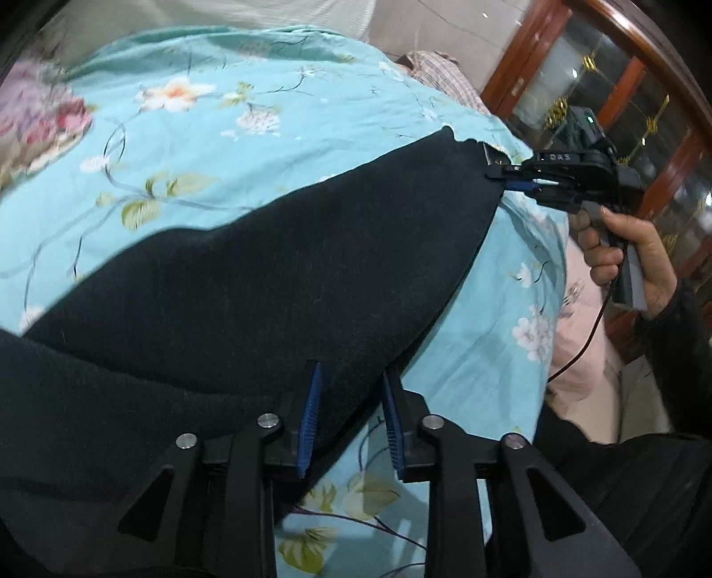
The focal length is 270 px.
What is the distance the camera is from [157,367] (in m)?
0.099

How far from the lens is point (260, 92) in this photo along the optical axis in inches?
10.77

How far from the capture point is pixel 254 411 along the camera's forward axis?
107 mm

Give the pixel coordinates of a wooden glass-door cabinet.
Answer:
(623,89)

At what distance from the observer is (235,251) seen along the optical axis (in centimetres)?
13.3

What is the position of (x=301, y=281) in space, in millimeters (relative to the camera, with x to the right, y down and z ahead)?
(-26, -10, 145)

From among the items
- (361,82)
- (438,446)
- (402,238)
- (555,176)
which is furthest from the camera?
(361,82)

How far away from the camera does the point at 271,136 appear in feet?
0.762

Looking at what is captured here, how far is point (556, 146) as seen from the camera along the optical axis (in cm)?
139.4

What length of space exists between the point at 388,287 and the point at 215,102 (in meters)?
0.319

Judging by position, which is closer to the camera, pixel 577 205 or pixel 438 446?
pixel 438 446

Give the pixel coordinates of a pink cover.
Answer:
(579, 347)

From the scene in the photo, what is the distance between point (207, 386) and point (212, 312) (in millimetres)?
35

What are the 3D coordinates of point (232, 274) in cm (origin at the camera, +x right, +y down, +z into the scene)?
(-5.9, -1.3, 12.9)

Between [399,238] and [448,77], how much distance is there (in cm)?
154.5

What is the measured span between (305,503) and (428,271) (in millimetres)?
152

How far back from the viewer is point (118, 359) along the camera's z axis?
0.296ft

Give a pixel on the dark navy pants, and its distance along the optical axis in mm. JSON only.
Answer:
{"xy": [285, 285], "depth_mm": 141}

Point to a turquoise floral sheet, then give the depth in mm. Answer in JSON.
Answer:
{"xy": [214, 134], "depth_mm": 214}

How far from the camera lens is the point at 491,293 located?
202mm

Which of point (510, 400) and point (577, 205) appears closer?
point (510, 400)
